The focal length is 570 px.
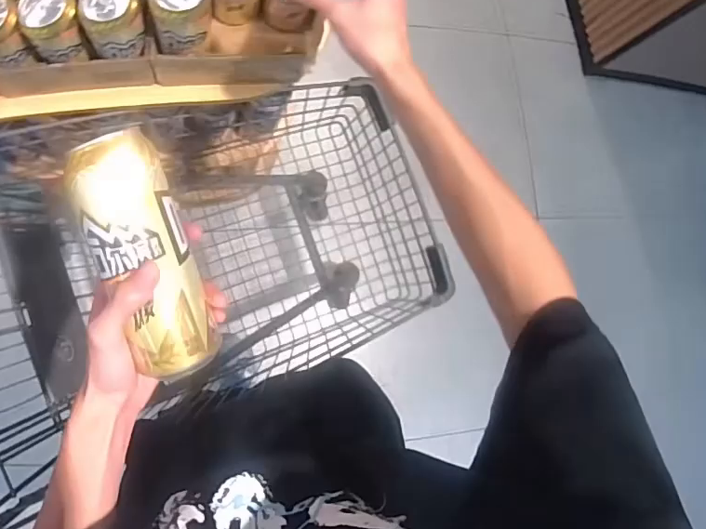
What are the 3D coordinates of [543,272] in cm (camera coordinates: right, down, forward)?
(14.5, 0.5, 41.7)

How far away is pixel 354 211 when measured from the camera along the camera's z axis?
3.388ft

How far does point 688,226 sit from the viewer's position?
5.626 feet

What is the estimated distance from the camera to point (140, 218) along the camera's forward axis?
13.29 inches

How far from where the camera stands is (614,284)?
1.828 m

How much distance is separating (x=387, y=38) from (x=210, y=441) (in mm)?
404

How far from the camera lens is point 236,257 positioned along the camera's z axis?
1021mm

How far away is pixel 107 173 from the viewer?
0.325 metres

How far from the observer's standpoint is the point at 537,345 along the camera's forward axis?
39.2 cm

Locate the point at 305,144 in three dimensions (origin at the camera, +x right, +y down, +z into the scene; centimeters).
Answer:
(-8.3, -21.7, 101.8)

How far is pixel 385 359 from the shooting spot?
60.38 inches

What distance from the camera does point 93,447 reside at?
0.365 metres

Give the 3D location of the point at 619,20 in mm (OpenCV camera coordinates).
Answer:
(782, -687, 1392)
